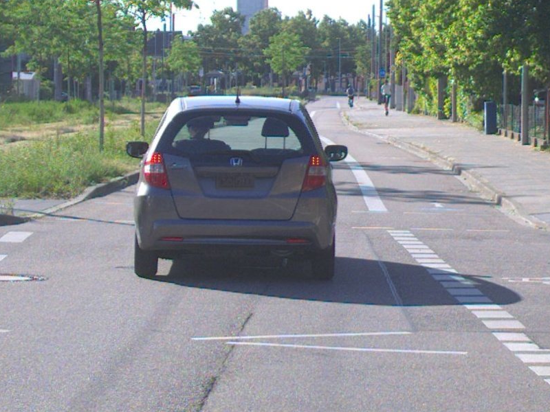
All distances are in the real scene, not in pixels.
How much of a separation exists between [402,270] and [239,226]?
10.7 feet

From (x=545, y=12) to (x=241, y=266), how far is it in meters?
38.1

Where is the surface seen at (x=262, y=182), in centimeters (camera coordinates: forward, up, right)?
(1847, 18, -9)

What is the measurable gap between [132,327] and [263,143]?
10.0 ft

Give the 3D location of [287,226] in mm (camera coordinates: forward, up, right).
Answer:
(18426, -161, 96)

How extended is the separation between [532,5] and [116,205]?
2639cm

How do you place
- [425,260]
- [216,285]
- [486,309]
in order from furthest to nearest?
[425,260] → [216,285] → [486,309]

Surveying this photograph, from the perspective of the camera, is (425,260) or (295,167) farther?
(425,260)

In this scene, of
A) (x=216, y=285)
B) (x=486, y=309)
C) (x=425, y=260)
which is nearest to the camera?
(x=486, y=309)

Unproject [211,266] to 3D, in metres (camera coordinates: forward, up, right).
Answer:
(19.02, -0.48, -0.51)

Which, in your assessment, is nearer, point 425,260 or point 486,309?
point 486,309

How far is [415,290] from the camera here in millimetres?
19202

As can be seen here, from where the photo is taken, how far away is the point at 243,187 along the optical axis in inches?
731

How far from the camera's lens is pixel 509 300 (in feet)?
61.1

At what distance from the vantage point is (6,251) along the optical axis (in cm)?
2291

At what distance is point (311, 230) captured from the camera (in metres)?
18.4

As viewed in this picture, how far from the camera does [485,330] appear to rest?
52.3 feet

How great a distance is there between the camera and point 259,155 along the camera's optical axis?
726 inches

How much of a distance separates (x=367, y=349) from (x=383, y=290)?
4.56 m

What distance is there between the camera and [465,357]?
1428 centimetres

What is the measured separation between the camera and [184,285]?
1906 cm

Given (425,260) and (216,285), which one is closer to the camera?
(216,285)

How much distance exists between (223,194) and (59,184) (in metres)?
14.2
